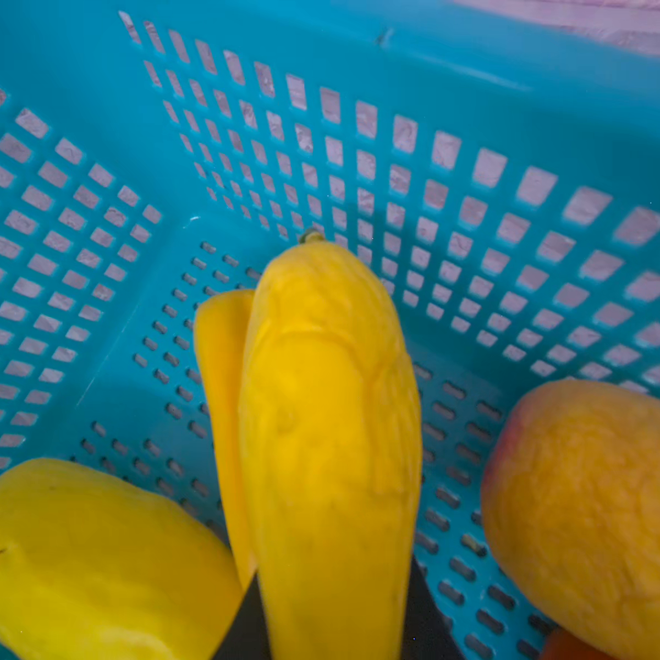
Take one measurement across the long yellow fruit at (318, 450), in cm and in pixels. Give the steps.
True size ≈ 3.3 cm
Edge pixels: (242, 452), (420, 448)
Size in pixels = √((420 - 242)² + (452 - 448)²) = 178 px
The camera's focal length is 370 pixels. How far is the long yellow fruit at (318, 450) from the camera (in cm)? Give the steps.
Distance = focal length · true size / size in pixels = 370 · 3.3 / 178 = 6.9 cm
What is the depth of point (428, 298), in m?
0.138
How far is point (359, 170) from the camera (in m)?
0.107
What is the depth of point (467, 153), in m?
0.082
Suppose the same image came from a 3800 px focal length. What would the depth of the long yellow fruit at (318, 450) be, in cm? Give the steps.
Distance = focal length · true size / size in pixels = 3800 · 3.3 / 178 = 70.4 cm
